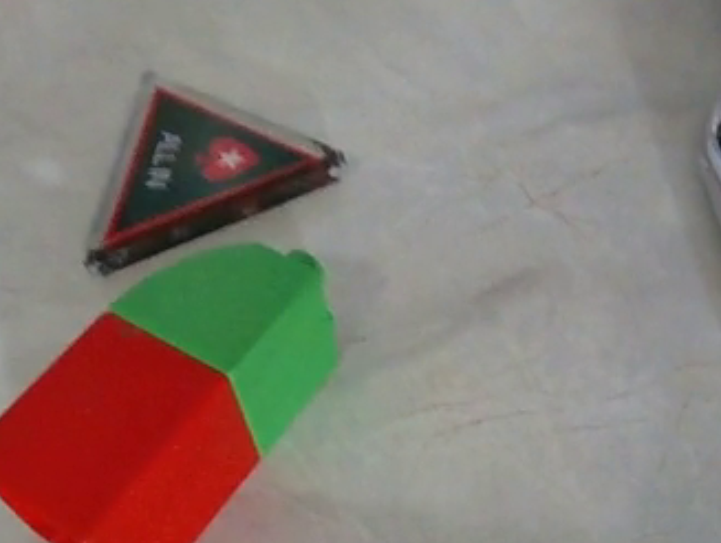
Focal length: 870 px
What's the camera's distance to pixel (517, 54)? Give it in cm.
about 26.1 cm
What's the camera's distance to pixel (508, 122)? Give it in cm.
about 24.2 cm
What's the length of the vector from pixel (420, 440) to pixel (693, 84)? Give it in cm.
about 13.4 cm
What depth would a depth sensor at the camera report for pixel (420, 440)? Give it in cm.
about 18.1 cm
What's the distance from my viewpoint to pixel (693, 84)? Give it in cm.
about 24.5 cm
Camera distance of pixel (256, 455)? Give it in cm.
about 17.7 cm
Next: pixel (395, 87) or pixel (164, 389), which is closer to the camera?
pixel (164, 389)
